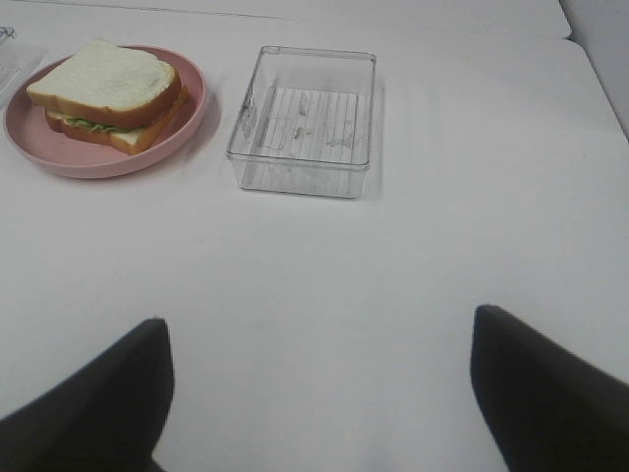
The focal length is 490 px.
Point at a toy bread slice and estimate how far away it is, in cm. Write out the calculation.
Location: (110, 84)
Endpoints: (53, 69), (173, 100)
Apparent span = √((173 − 53)² + (100 − 69)²) = 124 px
True span ≈ 12.8 cm
Depth = focal length × true span / apparent span = 490 × 12.8 / 124 = 50.6 cm
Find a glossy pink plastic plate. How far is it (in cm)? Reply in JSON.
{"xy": [64, 156], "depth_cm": 49.9}
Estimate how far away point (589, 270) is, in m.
0.419
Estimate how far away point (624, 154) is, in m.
0.515
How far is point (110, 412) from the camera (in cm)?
8.7
